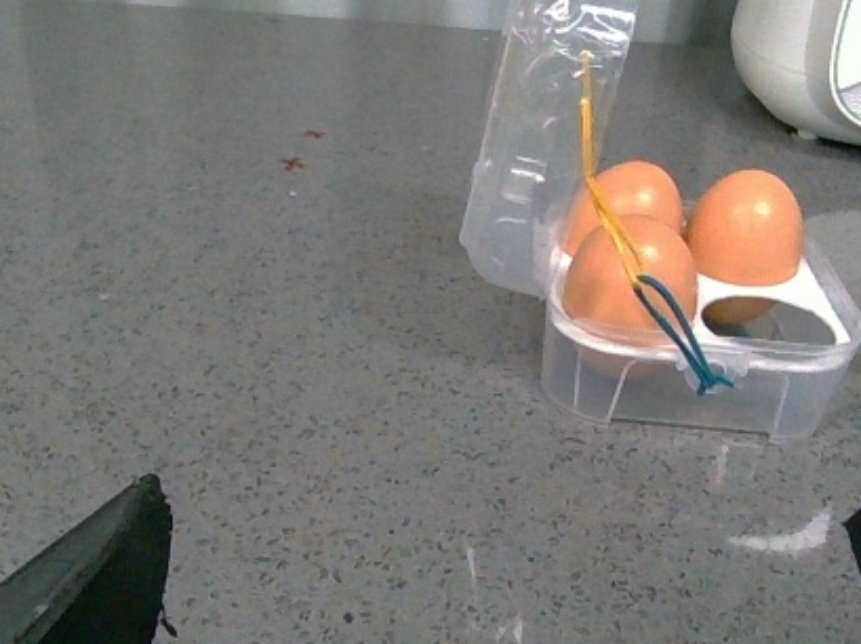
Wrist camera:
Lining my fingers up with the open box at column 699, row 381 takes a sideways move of 6.7 centimeters to the right.
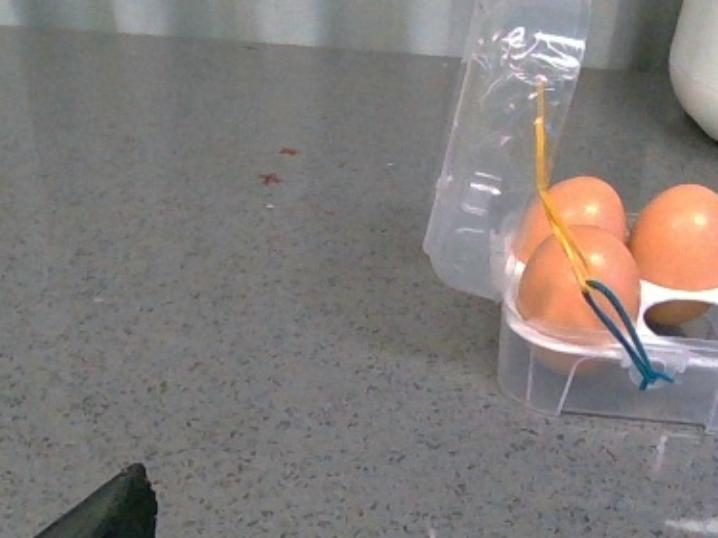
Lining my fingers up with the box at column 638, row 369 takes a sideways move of 6.6 centimeters to the right.
